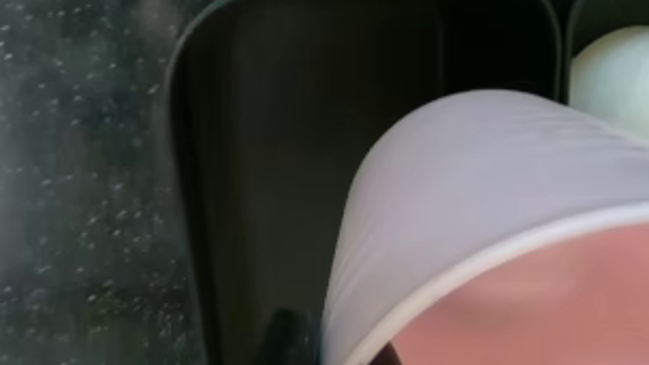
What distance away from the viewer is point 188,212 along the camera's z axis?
0.192 meters

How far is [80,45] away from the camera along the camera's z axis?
0.546 feet

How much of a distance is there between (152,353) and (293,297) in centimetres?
4.5

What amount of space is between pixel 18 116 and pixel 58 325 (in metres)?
0.062

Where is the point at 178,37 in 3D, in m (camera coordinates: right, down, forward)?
(-0.037, -0.037, 0.173)

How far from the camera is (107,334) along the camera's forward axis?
198 millimetres

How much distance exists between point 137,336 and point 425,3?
0.126 meters

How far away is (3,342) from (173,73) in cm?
8.9

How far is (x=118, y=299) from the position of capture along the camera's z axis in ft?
0.640

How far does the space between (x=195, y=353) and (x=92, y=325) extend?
32 millimetres

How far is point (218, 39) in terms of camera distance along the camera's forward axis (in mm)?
177

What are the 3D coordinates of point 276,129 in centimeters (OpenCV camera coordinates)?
(-1.4, -1.5, 19.1)

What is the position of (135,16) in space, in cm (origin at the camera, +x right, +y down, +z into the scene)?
(-4.7, -4.2, 16.8)

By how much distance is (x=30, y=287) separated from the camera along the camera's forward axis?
185mm

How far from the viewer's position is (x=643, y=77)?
18.5 cm

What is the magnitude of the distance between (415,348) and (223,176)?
7.8 cm

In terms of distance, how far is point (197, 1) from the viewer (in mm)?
172

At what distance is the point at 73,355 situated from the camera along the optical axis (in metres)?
0.197
